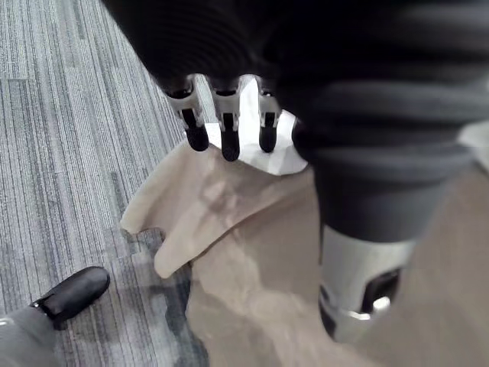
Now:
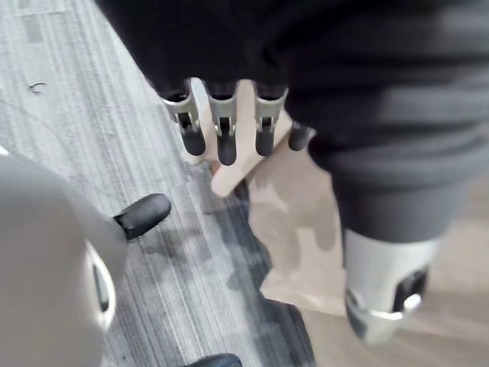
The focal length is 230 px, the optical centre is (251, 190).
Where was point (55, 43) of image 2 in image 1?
[10, 108]
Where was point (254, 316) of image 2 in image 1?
out of view
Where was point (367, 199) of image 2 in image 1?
on the gripper
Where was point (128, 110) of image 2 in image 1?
[77, 176]
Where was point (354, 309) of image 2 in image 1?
on the gripper
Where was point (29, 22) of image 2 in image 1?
out of view
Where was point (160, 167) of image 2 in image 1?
[104, 236]
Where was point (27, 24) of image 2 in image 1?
out of view
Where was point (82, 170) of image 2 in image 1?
[12, 241]
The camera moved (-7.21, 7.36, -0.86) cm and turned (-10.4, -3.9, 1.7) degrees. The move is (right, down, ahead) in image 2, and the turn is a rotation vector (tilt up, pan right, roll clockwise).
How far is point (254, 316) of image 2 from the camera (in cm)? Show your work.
In image 1: out of view, so can't triangulate
Depth: about 59.9 cm
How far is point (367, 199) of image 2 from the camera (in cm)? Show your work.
In image 1: it moves with the camera, so can't triangulate
Depth: about 6.2 cm
